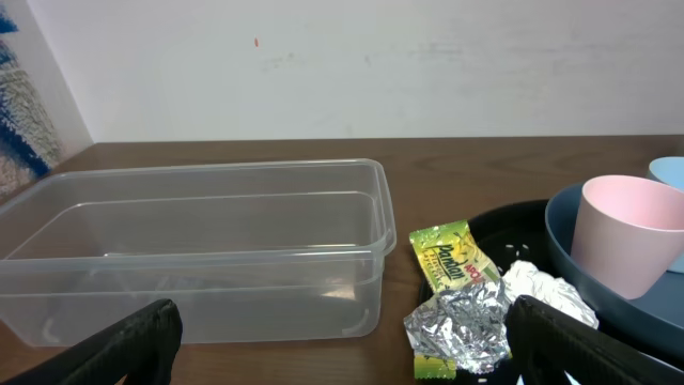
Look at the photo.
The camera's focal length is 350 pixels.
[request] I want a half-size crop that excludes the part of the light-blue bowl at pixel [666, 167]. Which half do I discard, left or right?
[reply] Right.
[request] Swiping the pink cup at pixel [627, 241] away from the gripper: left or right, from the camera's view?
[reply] Right.
